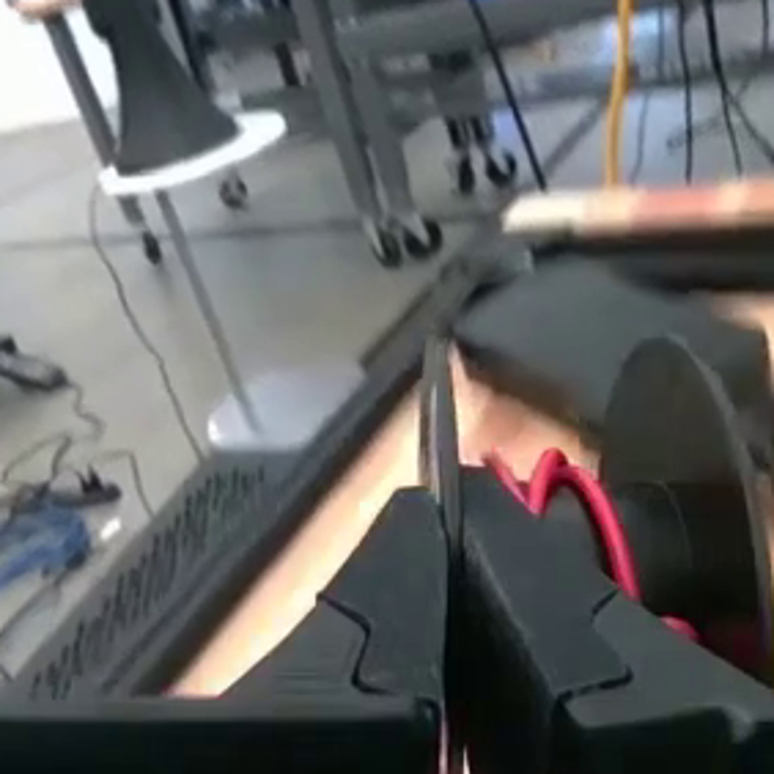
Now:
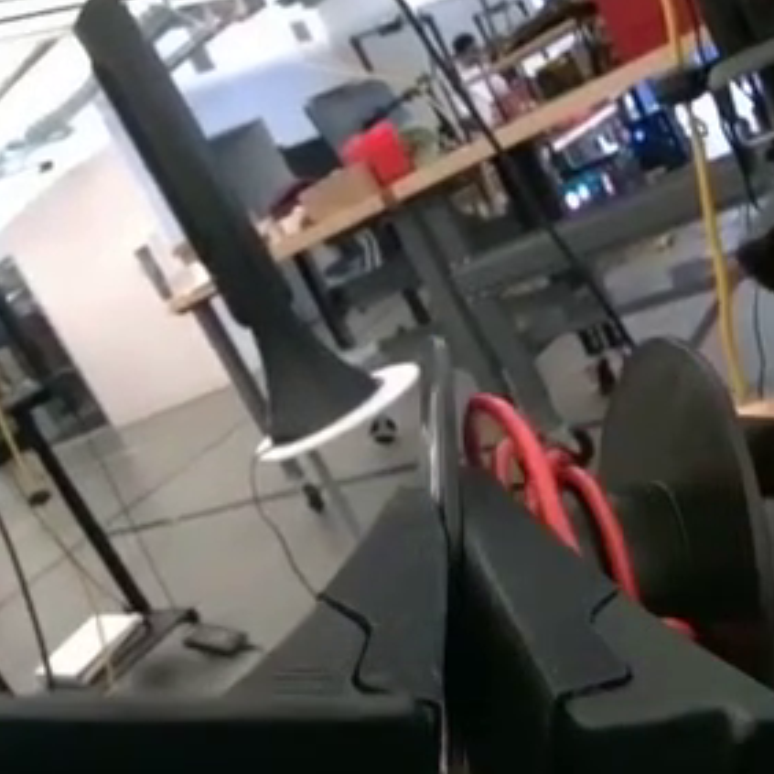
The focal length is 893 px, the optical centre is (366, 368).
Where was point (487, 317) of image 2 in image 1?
[363, 87]
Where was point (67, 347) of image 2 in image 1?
out of view
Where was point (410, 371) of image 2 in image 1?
[275, 125]
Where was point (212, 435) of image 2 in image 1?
[49, 166]
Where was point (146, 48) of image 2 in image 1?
out of view
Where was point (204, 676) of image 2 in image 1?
[16, 406]
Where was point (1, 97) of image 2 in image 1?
out of view
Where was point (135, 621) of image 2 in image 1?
out of view
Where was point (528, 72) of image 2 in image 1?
out of view
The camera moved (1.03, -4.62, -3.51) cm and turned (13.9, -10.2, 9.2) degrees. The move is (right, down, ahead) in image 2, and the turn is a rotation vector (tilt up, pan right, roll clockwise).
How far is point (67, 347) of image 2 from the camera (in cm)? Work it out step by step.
Match in image 1: out of view, so can't triangulate
Depth: about 598.8 cm
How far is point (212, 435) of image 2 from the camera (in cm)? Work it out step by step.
Match in image 1: (49, 166)
Lens distortion: small
With the camera's turn undone = (49, 166) rotated by (-13.9, 10.2, -9.2) degrees = (214, 427)
Parallax in y = 427 - 435 = -8 px, too small to triangulate
Depth: about 525.7 cm
